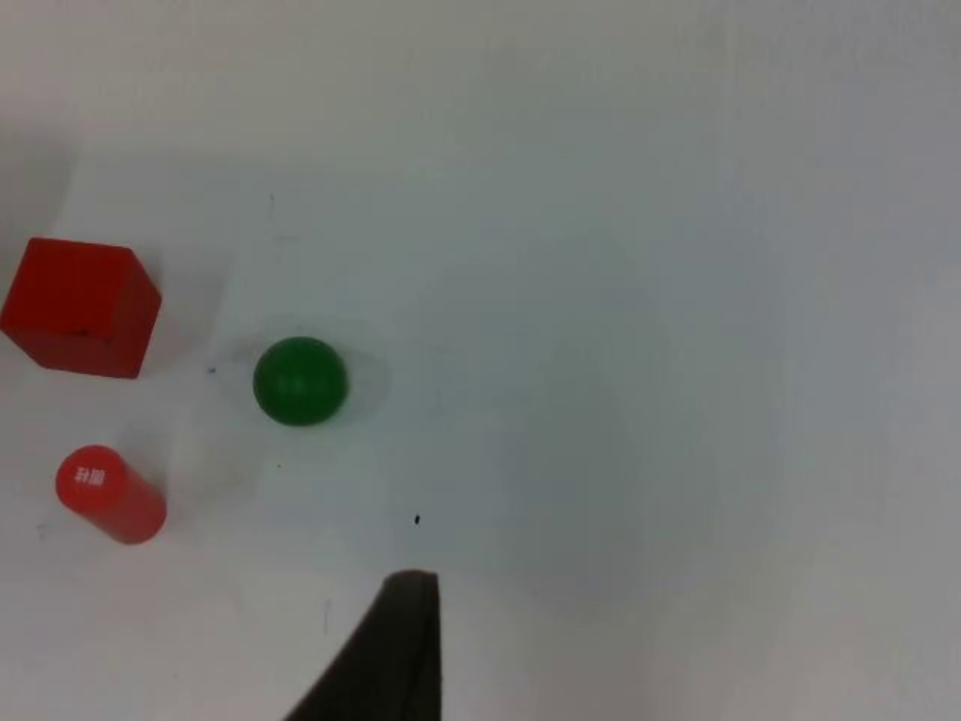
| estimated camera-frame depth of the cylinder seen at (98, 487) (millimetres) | 374 |
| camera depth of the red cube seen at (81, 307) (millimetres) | 418 |
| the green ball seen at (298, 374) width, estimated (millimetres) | 42 |
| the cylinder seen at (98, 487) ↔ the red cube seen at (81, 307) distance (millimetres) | 93 |
